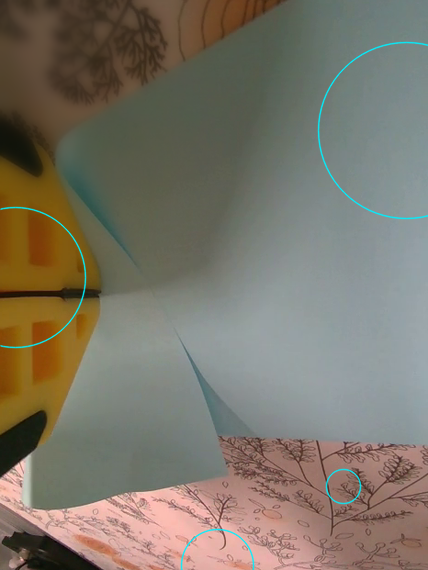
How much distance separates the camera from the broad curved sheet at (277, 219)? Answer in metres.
0.069 meters
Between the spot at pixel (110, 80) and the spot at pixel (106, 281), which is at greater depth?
the spot at pixel (106, 281)
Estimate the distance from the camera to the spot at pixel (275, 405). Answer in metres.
0.106 meters
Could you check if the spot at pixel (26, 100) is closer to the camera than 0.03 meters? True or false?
false
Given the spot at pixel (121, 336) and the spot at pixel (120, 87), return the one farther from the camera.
the spot at pixel (121, 336)
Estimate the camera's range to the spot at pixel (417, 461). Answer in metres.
0.105 meters
